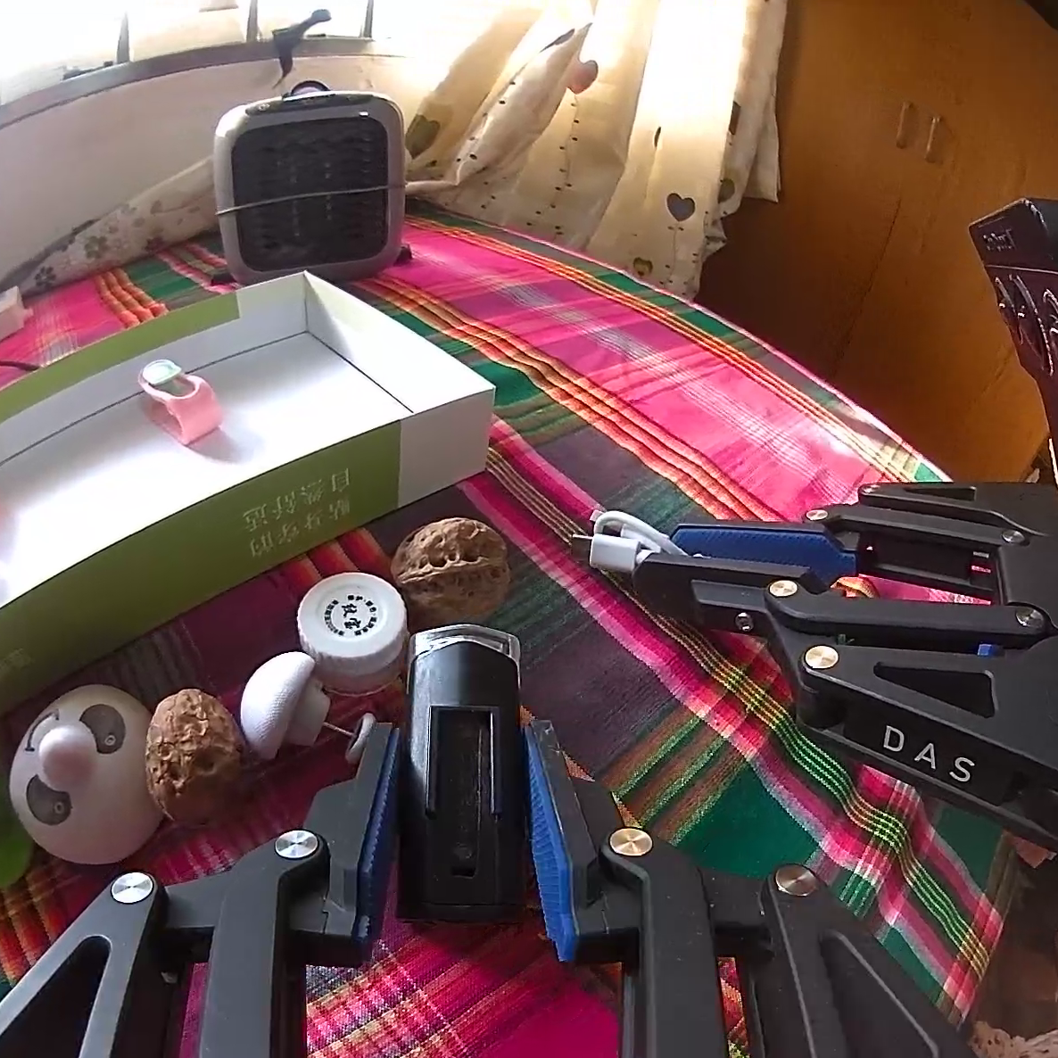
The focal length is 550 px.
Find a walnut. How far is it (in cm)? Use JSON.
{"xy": [451, 569], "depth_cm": 13.4}
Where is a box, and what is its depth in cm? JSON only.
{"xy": [348, 380], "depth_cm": 22.7}
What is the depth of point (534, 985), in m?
0.096
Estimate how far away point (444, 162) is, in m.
0.451
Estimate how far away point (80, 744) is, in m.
0.099
